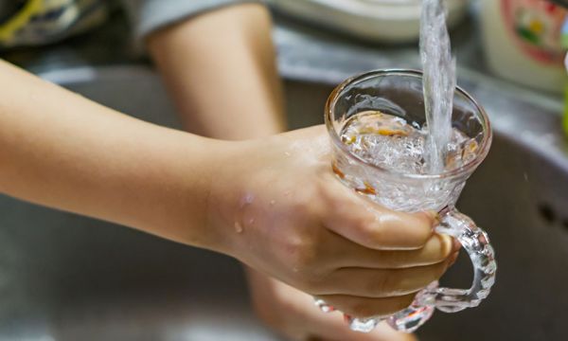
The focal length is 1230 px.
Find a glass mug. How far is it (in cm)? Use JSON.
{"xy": [415, 185], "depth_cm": 50.4}
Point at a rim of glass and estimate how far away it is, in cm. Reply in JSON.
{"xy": [408, 175], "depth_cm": 49.6}
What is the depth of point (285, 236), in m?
0.542
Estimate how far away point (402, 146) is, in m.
0.554
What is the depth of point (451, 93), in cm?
53.6
